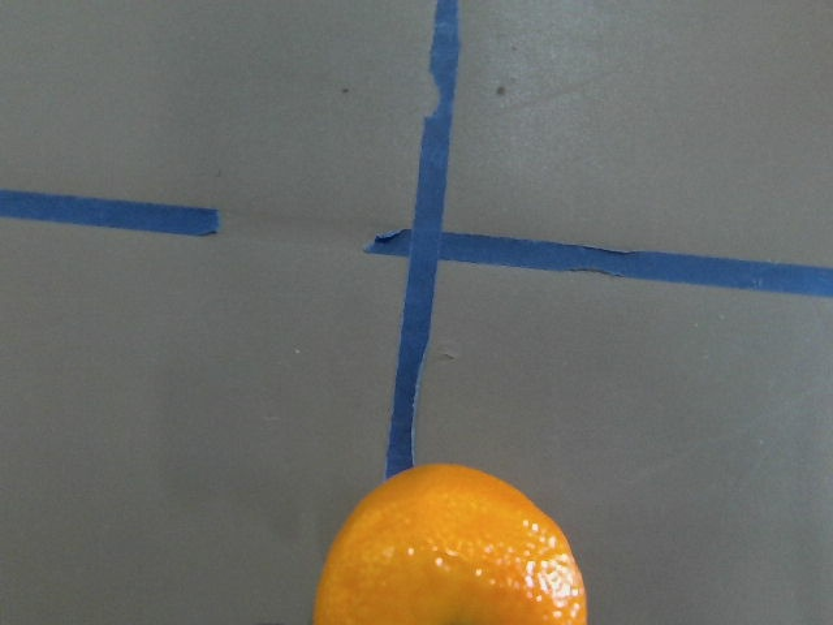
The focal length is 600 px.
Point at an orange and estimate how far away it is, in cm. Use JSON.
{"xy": [447, 546], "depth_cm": 14.6}
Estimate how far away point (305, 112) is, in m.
0.216
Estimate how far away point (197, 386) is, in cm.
20.7
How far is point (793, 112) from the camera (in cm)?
21.4
